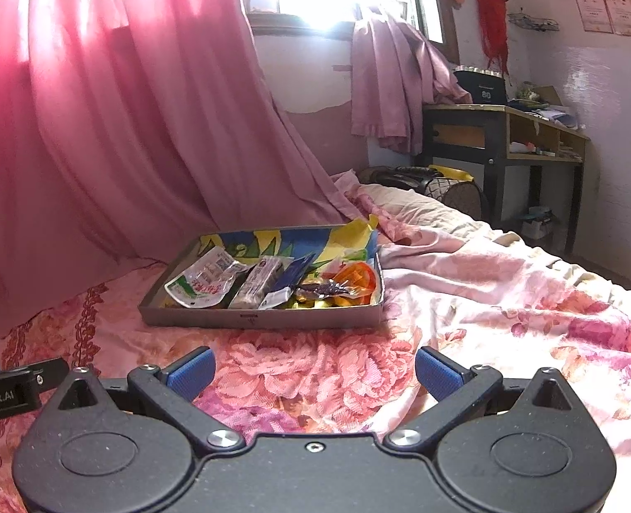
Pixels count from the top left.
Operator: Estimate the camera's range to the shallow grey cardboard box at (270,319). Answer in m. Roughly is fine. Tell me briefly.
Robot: Looks like 0.38 metres.
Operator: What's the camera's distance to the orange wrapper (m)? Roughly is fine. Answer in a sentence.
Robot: It's roughly 0.40 metres from the lens.
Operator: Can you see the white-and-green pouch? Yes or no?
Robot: yes
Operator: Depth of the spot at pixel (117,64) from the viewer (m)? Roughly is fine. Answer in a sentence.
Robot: I'd say 0.51 metres.
